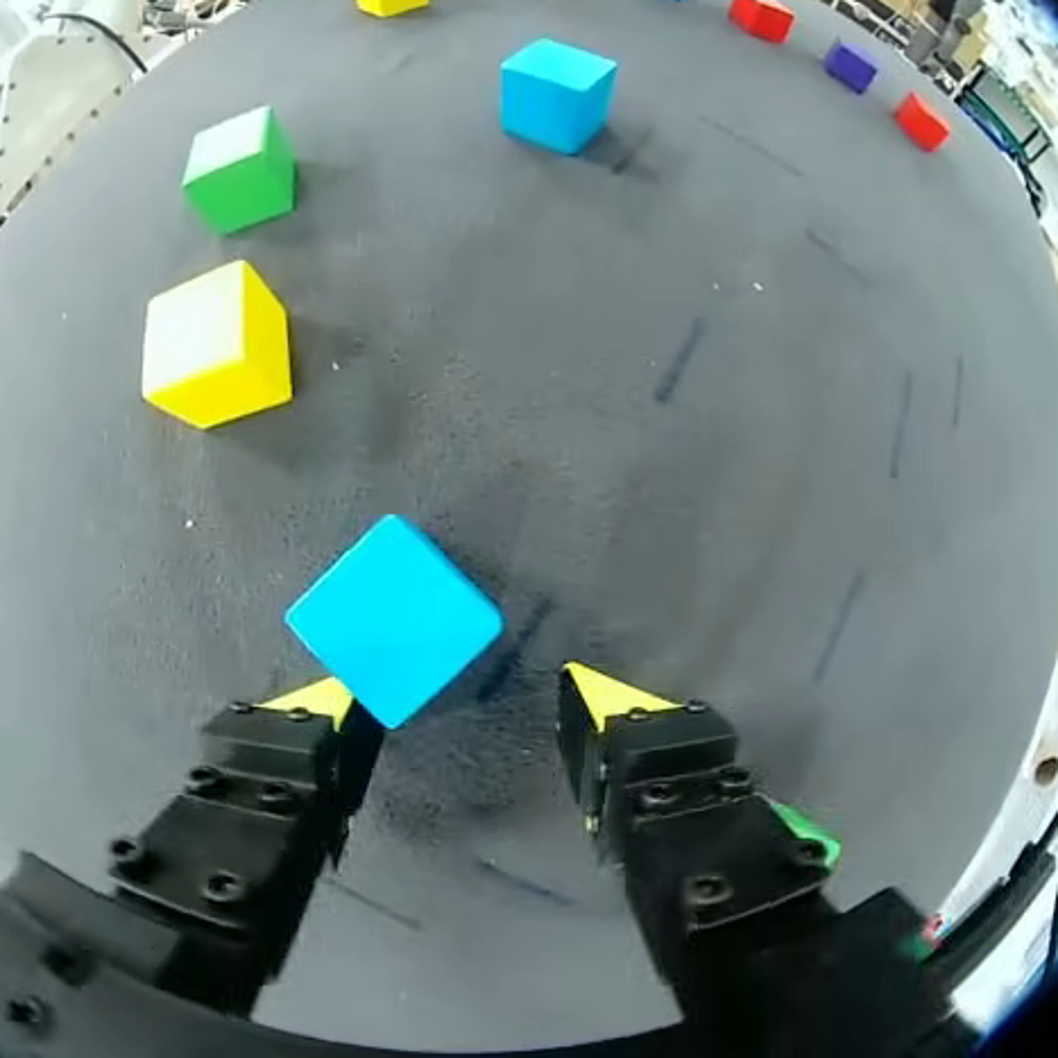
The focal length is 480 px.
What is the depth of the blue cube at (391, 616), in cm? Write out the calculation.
Actual span ≈ 2.9 cm
Opposite edges: (338, 562), (450, 678)
Span in pixels = sqrt((450 - 338)^2 + (678 - 562)^2) = 161 px
Distance from the camera = focal length * actual span / span in pixels = 480 * 2.9 / 161 = 8.6 cm
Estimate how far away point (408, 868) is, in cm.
10.2
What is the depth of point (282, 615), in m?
0.112
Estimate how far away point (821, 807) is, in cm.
10.0
